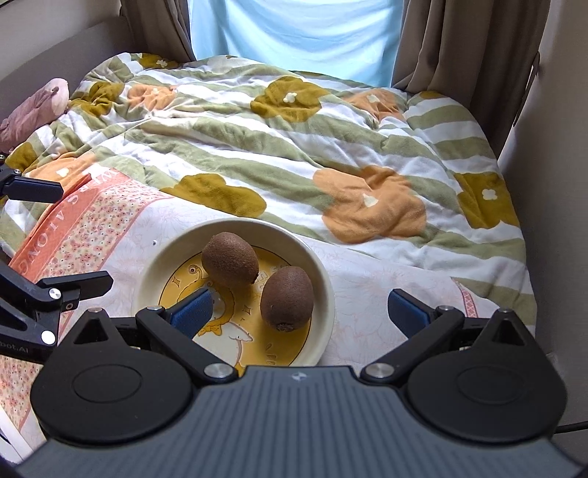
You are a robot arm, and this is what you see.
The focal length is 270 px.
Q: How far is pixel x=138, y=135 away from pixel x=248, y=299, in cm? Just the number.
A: 82.7
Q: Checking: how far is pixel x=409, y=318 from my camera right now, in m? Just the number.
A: 0.107
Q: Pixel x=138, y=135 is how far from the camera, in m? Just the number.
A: 0.801
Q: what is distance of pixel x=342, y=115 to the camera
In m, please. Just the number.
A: 0.756
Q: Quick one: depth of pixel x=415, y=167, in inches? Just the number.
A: 26.5
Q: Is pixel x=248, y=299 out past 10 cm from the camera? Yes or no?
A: yes
